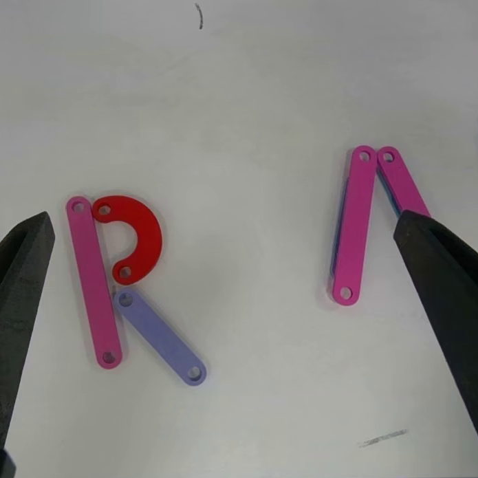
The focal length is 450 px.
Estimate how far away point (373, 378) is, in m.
0.33
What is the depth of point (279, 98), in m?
0.38
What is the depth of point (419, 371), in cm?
32.9
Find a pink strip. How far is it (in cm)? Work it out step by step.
Pixel: (83, 231)
Endpoints: (76, 197), (111, 368)
Span in pixels = sqrt((111 - 76)**2 + (368 - 197)**2) = 175 px
Actual span ~ 13.1 cm
Depth = focal length * actual span / span in pixels = 450 * 13.1 / 175 = 33.7 cm
